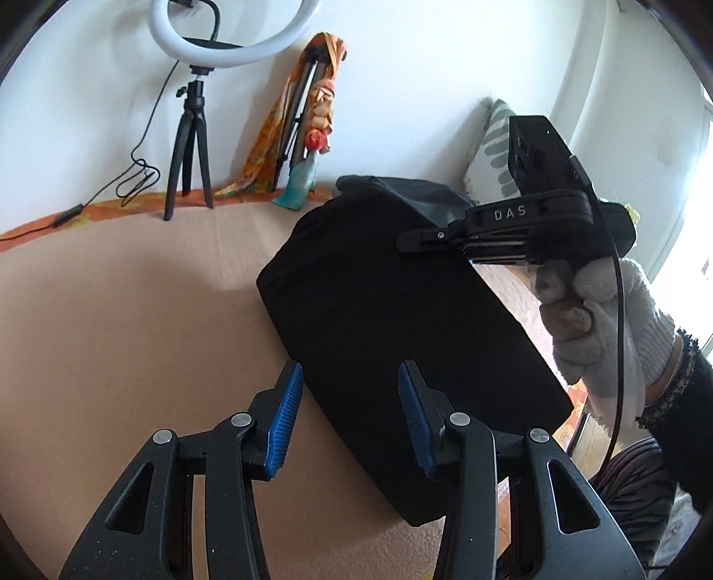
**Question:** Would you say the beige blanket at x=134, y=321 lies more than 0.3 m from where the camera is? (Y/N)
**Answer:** N

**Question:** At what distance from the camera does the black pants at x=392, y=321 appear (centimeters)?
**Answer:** 19.3 cm, roughly.

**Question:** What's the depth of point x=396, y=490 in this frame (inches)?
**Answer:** It's about 5.7 in away.

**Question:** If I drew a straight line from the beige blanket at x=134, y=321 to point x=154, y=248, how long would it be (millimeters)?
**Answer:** About 125 mm, straight-line.

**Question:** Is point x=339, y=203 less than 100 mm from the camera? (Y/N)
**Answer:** N

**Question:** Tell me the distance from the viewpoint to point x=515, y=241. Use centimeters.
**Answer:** Somewhere near 15.9 cm.

